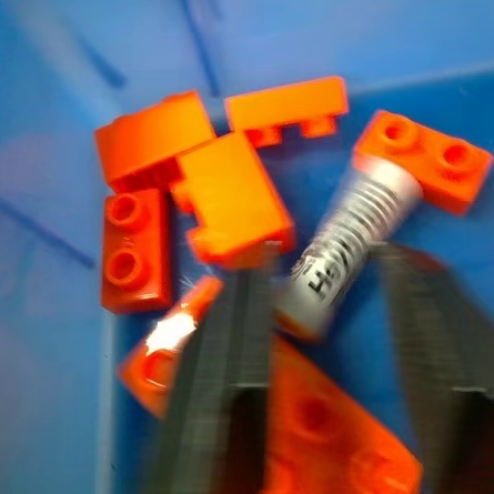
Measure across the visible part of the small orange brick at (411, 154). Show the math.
Physical size ≈ 3.5 cm
Edge pixels: (363, 132), (481, 187)
Size in pixels = √((481 − 363)² + (187 − 132)²) = 130 px
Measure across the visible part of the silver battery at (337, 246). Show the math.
Physical size ≈ 5.2 cm
Edge pixels: (283, 321), (397, 164)
Size in pixels = √((397 − 283)² + (321 − 164)²) = 194 px
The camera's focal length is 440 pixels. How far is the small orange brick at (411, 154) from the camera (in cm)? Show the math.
Depth = focal length × physical size / size in pixels = 440 × 3.5 / 130 = 11.8 cm
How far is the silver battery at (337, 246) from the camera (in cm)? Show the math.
Depth = focal length × physical size / size in pixels = 440 × 5.2 / 194 = 11.8 cm
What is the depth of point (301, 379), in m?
0.096
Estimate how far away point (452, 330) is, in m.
0.068
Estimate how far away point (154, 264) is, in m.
0.117
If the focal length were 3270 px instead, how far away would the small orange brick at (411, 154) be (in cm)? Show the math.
Depth = focal length × physical size / size in pixels = 3270 × 3.5 / 130 = 88.0 cm
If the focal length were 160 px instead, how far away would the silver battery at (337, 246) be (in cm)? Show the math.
Depth = focal length × physical size / size in pixels = 160 × 5.2 / 194 = 4.3 cm
